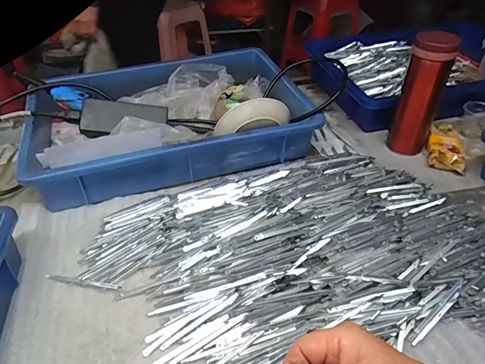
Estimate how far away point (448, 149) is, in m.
0.607
